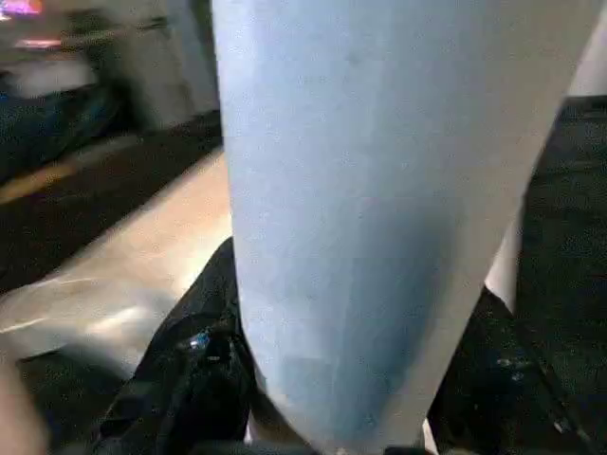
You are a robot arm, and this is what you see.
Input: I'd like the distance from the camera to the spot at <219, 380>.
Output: 2.6 in
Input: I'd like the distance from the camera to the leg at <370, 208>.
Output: 1.8 in
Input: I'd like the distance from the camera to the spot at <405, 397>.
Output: 2.7 in
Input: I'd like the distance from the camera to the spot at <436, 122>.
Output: 1.6 in
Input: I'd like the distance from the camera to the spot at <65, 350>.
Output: 10.7 in
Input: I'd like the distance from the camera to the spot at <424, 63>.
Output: 1.5 in
